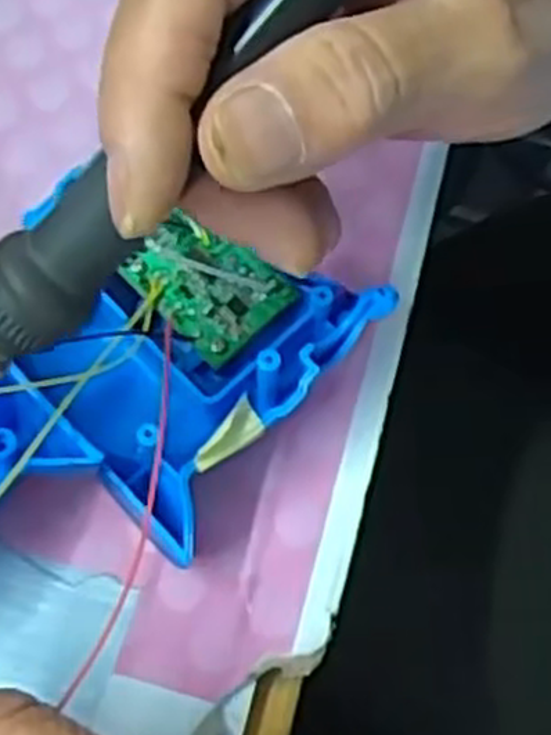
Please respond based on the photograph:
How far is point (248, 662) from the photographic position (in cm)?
26.4

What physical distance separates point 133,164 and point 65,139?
140 mm

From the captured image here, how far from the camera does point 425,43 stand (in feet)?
0.60

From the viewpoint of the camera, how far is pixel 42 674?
0.861 ft

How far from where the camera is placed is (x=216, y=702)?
10.29 inches

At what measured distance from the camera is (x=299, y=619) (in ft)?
0.88

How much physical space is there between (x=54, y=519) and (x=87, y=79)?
0.430 feet

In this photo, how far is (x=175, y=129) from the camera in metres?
0.18

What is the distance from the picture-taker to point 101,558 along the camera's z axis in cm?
27.3

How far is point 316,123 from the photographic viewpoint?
17.8cm

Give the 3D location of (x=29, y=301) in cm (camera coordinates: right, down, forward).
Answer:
(-4.6, -1.3, 20.0)

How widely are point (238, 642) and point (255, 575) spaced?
0.053ft

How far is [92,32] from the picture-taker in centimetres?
31.8

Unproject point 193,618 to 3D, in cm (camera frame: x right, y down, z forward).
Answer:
(-2.0, 6.0, 26.8)

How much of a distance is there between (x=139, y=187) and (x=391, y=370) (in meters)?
0.13

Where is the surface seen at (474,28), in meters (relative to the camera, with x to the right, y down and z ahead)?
(0.037, -0.063, 0.189)

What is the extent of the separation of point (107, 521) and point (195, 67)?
0.14m

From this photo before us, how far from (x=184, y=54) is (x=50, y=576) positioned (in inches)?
5.77
